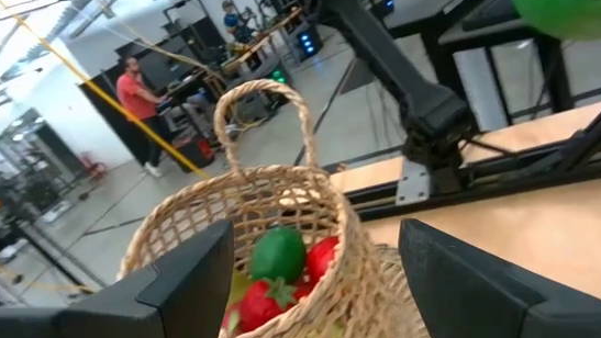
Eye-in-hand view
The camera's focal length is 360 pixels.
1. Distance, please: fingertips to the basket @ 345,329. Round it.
0.19 meters
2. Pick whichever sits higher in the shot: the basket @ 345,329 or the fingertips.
the fingertips
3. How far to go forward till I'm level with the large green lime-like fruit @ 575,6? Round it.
0.02 meters
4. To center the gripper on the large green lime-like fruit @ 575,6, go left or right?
right
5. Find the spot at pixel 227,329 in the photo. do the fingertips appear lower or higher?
higher
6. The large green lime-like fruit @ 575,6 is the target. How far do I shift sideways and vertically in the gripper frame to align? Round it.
0.08 meters right; 0.07 meters up
